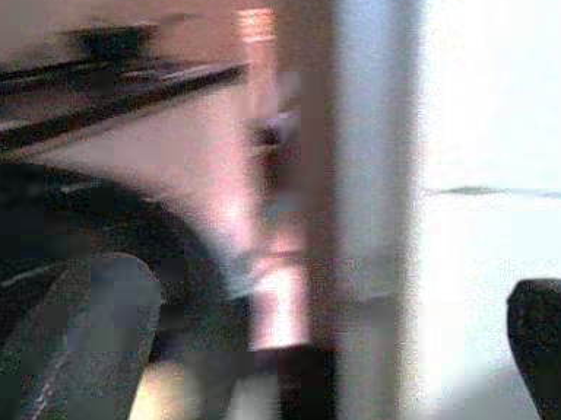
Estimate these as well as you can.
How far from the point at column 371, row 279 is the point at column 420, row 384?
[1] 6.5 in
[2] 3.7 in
[2]
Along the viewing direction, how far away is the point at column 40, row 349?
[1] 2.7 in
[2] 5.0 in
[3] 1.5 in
[1]
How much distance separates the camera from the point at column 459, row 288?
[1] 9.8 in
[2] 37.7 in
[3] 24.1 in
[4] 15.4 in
[4]
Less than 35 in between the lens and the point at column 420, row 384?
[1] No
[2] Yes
[2]
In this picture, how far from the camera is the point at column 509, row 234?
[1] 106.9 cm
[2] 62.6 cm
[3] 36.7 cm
[3]
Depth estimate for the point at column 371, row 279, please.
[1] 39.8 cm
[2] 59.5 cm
[1]
